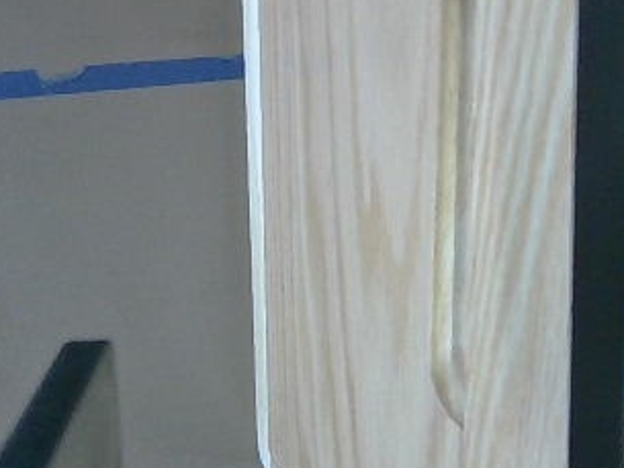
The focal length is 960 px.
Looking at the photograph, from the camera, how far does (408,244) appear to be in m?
0.262

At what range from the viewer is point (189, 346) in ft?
1.291

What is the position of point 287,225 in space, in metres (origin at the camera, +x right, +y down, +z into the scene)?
(-0.009, -0.003, 0.349)

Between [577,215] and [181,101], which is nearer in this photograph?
[577,215]

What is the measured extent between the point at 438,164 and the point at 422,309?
0.043 metres

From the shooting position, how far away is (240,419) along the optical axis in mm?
414

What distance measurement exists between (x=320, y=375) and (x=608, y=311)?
0.673 feet

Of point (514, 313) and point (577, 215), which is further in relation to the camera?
point (514, 313)

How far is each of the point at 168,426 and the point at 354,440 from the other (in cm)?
11.1

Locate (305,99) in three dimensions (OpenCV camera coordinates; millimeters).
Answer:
(-2, -45, 315)

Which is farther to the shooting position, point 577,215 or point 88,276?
point 88,276

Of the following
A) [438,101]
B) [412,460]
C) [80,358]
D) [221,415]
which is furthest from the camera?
[221,415]

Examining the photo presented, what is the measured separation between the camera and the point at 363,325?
29.7 centimetres

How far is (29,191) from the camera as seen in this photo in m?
0.348

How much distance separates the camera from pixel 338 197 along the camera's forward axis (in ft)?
0.993

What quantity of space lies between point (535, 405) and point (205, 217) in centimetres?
19.0

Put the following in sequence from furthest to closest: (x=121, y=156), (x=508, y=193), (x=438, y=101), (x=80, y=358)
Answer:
(x=121, y=156) → (x=438, y=101) → (x=508, y=193) → (x=80, y=358)

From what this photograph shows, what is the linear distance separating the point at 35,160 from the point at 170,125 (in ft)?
0.166

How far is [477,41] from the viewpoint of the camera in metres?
0.216

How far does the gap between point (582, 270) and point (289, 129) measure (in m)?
0.198

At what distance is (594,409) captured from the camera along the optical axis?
15.0 cm

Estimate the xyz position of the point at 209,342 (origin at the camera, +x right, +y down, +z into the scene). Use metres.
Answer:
(-0.041, 0.044, 0.397)

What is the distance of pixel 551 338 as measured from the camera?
20.9 centimetres
